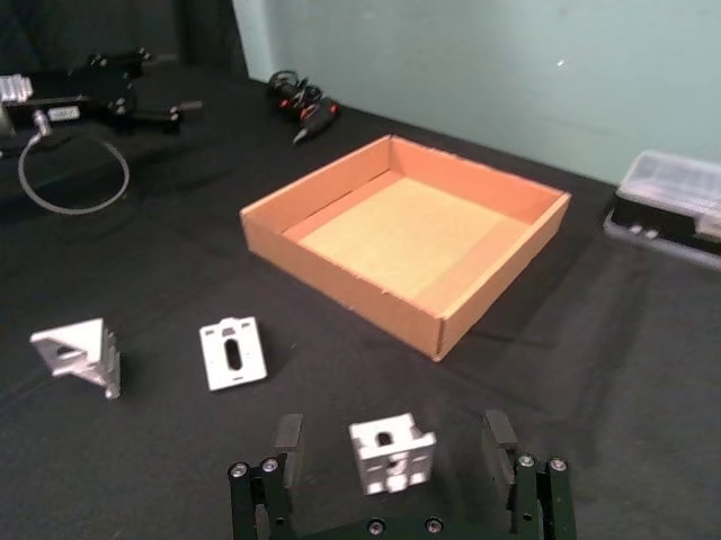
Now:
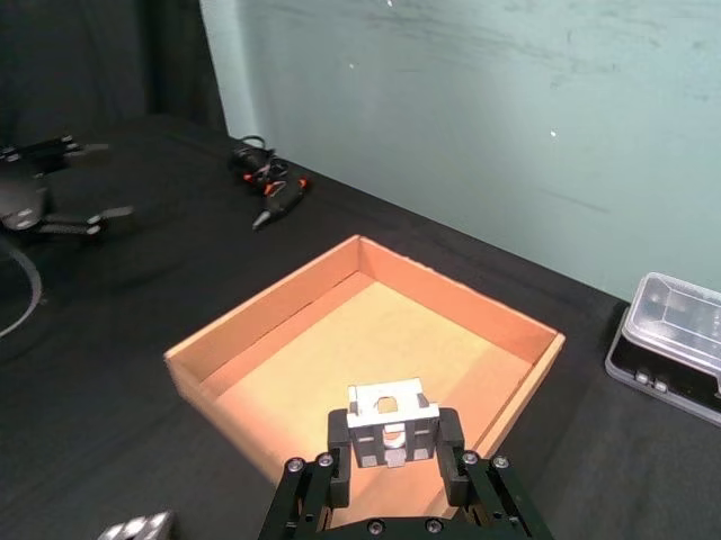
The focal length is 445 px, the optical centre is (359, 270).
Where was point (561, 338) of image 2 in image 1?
[567, 195]
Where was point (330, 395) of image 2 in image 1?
[375, 248]
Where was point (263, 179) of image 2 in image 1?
[298, 104]
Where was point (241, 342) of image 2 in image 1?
[296, 215]
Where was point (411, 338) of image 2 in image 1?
[438, 213]
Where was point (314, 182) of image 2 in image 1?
[341, 112]
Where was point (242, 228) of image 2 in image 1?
[283, 145]
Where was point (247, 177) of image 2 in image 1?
[284, 103]
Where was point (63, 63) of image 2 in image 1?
[105, 17]
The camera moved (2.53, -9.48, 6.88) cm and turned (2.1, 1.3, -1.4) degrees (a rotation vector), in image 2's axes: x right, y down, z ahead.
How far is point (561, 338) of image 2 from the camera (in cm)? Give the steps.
Match in image 1: (567, 195)
Lens distortion: small
With the camera's turn undone = (567, 195) rotated by (-2.1, -1.3, 1.4) degrees = (555, 217)
Disparity in y = 217 - 338 = -121 px
Pixels from centre = 217 - 270 = -53 px
Depth = (focal length · move down - pixels from centre · move ahead) / disparity = (445 · (-9.48) - (-53) · 6.88) / (-121) = (-4218.6 - (-364.64)) / (-121) = -3853.96 / (-121) = 31.9 cm
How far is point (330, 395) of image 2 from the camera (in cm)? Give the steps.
Match in image 1: (375, 248)
Lens distortion: small
With the camera's turn undone = (375, 248) rotated by (-2.1, -1.3, 1.4) degrees = (365, 265)
Disparity in y = 265 - 395 = -130 px
Pixels from centre = 265 - 270 = -5 px
Depth = (focal length · move down - pixels from centre · move ahead) / disparity = (445 · (-9.48) - (-5) · 6.88) / (-130) = (-4218.6 - (-34.4)) / (-130) = -4184.2 / (-130) = 32.2 cm
